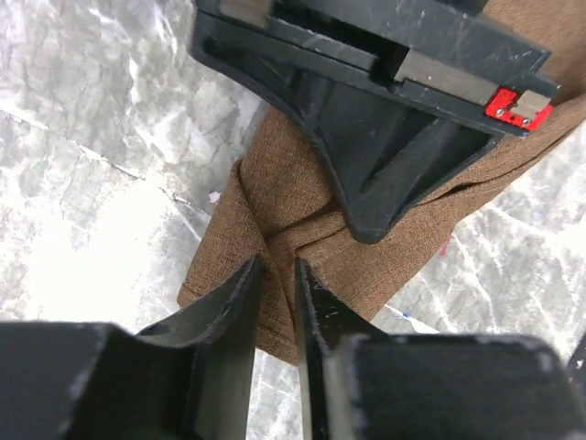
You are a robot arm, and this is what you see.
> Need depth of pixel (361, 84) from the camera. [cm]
9.9 cm
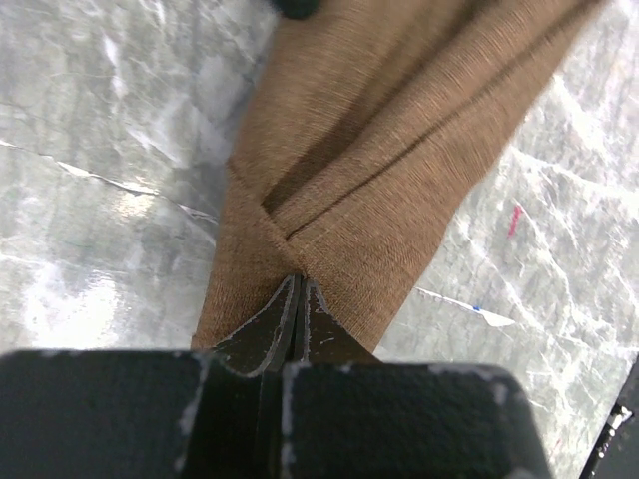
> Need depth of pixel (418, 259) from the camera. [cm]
16.1 cm
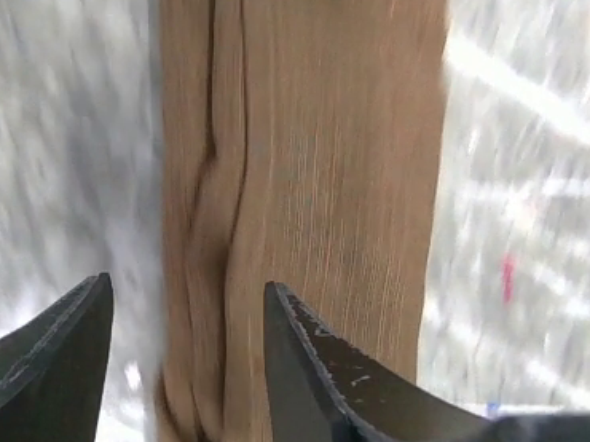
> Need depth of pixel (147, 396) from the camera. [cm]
19.9 cm
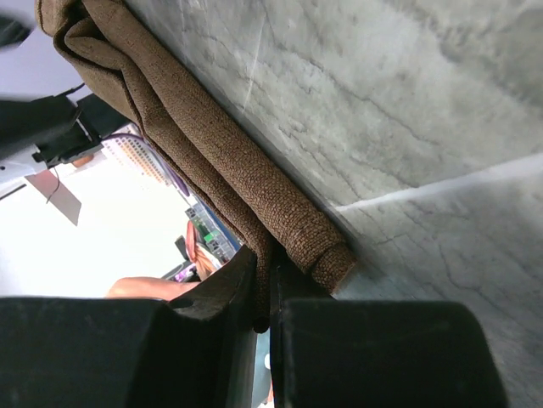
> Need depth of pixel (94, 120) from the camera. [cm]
48.5 cm
